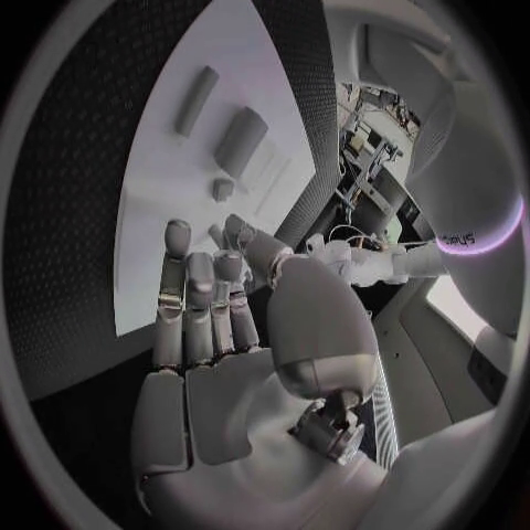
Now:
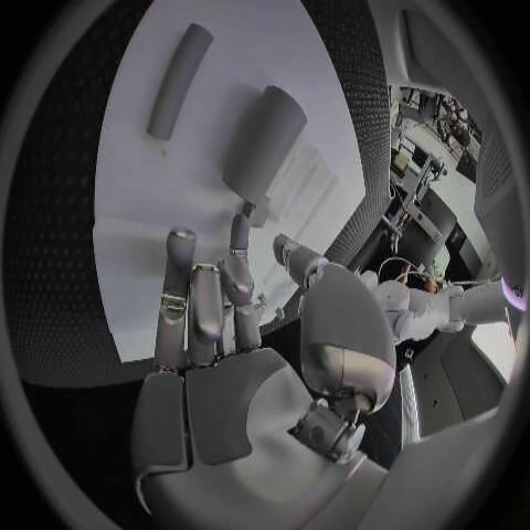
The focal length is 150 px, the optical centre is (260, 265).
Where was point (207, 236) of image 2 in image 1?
[199, 204]
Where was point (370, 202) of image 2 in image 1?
[321, 178]
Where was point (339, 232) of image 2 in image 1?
[295, 203]
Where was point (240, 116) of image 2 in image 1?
[228, 123]
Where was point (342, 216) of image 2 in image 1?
[296, 190]
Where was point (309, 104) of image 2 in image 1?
[271, 112]
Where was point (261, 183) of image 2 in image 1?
[241, 167]
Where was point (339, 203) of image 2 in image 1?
[293, 179]
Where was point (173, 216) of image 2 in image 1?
[179, 189]
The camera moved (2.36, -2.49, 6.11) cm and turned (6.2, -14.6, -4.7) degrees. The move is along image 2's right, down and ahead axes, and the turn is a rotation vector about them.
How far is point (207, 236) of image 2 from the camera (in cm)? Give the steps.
Match in image 1: (199, 204)
Lens distortion: too large to triangulate
Depth ≈ 13.1 cm
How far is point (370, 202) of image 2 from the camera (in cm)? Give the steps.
Match in image 1: (321, 178)
Lens distortion: too large to triangulate
Depth ≈ 33.4 cm
